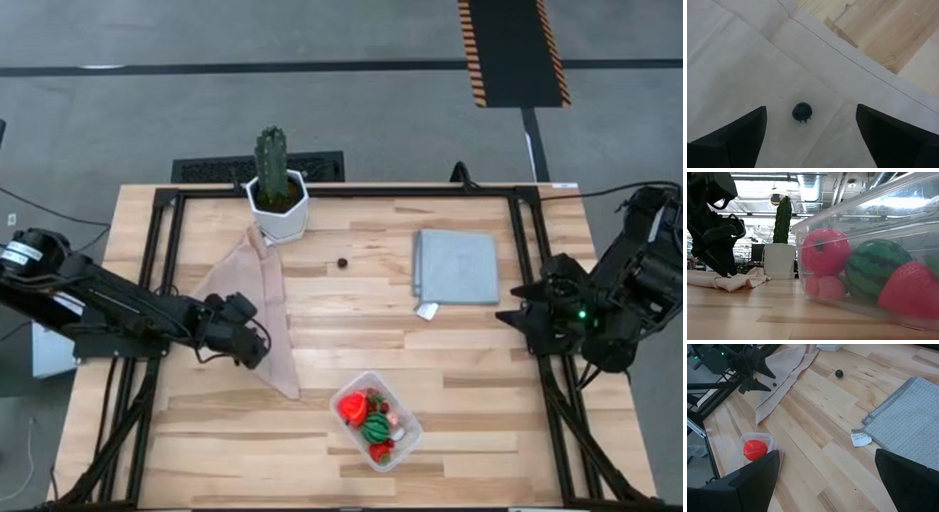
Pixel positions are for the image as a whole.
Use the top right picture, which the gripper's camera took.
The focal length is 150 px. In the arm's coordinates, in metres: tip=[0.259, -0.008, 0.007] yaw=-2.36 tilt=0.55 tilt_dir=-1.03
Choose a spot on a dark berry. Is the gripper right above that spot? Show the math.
Dark berry: at (802, 112)
Going straight down, the gripper lands at: (808, 112)
Offset right in the picture ≈ -0.005 m
Offset up in the picture ≈ -0.001 m
Picture right, in the arm's axes = (cos(yaw), sin(yaw)) = (cos(-2.36), sin(-2.36)) = (-0.710, -0.704)
Picture up, in the arm's axes = (-sin(yaw), cos(yaw)) = (0.704, -0.710)
Move = offset right × picture right + offset up × picture up = -0.005 × (-0.710, -0.704) + (-0.001) × (0.704, -0.710) = (0.003, 0.004) m
Target = tip + move = (0.259, -0.008) + (0.003, 0.004) = (0.262, -0.004) m
Distance to move = √(0.003² + 0.004²) = 0.005 m
Lined up (within 0.02 m)? 0.005 < 0.02, so yes
